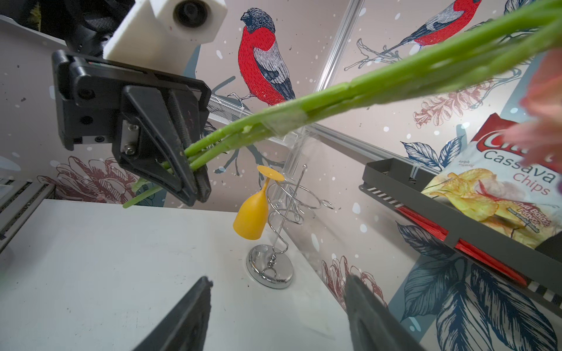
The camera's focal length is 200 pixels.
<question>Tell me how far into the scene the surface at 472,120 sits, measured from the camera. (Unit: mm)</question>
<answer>453 millimeters</answer>
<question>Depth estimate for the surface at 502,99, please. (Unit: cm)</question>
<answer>42.0 centimeters</answer>
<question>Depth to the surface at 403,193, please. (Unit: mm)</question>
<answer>383 millimeters</answer>
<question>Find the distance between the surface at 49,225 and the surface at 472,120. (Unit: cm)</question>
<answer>98.1 centimeters</answer>
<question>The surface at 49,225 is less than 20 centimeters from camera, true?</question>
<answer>No</answer>
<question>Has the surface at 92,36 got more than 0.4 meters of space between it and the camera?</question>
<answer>No</answer>
